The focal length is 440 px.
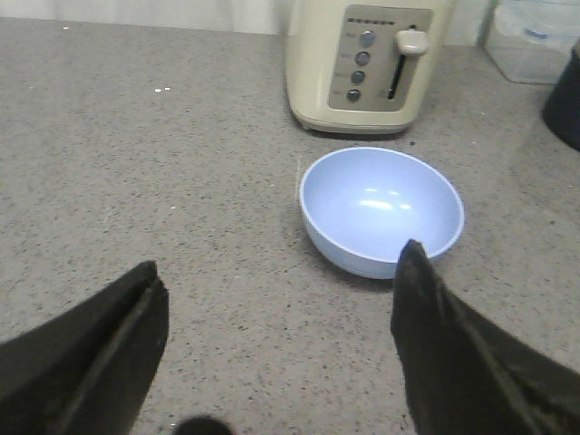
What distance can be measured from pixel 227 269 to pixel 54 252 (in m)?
0.140

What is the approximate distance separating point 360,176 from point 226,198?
128 mm

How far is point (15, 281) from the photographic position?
34.2 cm

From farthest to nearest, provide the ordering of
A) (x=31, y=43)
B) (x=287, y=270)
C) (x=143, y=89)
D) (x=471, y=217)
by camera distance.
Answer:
(x=31, y=43) → (x=143, y=89) → (x=471, y=217) → (x=287, y=270)

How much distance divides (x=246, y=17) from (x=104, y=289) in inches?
25.15

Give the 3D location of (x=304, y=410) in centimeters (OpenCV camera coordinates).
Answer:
(0.9, 13.8, 28.9)

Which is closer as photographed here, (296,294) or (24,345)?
(24,345)

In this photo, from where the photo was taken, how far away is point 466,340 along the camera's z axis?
0.082 metres

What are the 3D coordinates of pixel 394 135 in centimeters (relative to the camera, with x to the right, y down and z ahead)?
(12.0, -7.2, 51.5)

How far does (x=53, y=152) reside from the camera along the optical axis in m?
0.450

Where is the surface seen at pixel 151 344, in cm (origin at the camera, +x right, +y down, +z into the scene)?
(-3.1, 3.3, 10.0)

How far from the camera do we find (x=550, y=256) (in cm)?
40.0

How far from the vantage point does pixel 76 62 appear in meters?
0.578

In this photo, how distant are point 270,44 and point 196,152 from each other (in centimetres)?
26.4

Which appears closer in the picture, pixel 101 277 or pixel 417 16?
pixel 101 277

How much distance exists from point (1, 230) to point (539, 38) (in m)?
0.637

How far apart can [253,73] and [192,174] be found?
209 mm

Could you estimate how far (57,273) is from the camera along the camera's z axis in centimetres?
35.0

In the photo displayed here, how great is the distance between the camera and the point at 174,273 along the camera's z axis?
1.172ft

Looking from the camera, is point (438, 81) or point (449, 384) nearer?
point (449, 384)

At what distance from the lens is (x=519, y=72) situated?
611 mm

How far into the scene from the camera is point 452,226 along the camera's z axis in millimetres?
352

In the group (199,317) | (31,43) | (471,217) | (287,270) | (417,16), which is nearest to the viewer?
(199,317)
